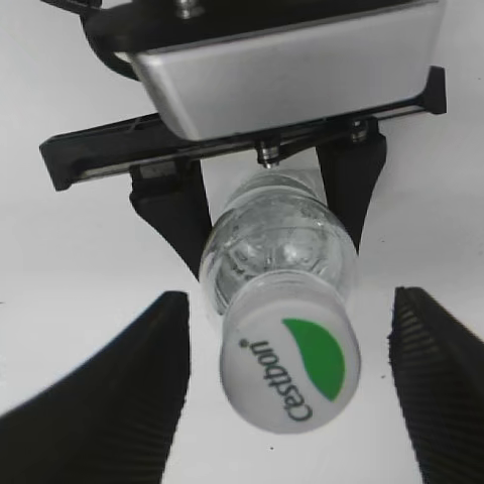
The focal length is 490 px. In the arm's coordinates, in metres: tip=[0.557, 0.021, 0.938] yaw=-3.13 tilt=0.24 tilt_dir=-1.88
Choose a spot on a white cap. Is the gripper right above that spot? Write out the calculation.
White cap: at (289, 368)
Spot straight below the gripper: (294, 326)
Offset right in the image ≈ -0.002 m
Offset up in the image ≈ -0.002 m
Image right, in the arm's axes = (cos(yaw), sin(yaw)) = (cos(-3.13), sin(-3.13)) = (-1.000, -0.012)
Image up, in the arm's axes = (-sin(yaw), cos(yaw)) = (0.012, -1.000)
Move = offset right · image right + offset up · image up = -0.002 · (-1.000, -0.012) + (-0.002) · (0.012, -1.000) = (0.002, 0.002) m
New position = tip + move = (0.557, 0.021) + (0.002, 0.002) = (0.559, 0.023) m
Length of the move = √(0.002² + 0.002²) = 0.003 m
Lined up (within 0.02 m)? 0.003 < 0.02, so yes
